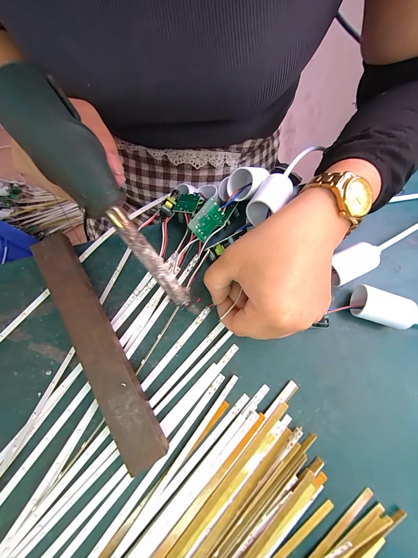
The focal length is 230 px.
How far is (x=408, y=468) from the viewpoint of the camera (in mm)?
188

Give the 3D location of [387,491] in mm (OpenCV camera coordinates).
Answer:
(145, 173, 185)

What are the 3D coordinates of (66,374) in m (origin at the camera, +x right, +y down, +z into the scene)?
(-0.122, 0.082, 0.194)

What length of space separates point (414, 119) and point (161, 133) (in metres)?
0.241

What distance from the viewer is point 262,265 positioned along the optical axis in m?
0.154

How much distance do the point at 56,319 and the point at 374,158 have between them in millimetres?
300

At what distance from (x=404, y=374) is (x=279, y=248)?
0.176 metres

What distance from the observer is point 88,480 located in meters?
0.178

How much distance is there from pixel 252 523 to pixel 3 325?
26.1cm

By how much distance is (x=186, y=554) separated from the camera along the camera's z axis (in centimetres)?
16.5

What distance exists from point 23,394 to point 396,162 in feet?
1.169

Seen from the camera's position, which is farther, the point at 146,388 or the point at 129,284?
the point at 129,284

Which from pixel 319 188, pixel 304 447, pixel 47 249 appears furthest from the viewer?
pixel 47 249

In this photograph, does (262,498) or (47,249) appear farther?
(47,249)

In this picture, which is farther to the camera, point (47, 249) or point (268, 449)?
point (47, 249)

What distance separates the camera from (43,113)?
131mm

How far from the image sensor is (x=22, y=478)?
178 millimetres

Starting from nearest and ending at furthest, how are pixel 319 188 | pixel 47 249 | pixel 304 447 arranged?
pixel 319 188 → pixel 304 447 → pixel 47 249

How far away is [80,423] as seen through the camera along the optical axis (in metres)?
0.184

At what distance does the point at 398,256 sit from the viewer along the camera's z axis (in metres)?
0.228

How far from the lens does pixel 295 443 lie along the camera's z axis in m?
0.186

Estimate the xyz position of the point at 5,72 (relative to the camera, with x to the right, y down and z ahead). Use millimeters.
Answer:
(-110, -111, 122)

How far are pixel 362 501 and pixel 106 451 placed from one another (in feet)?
0.680
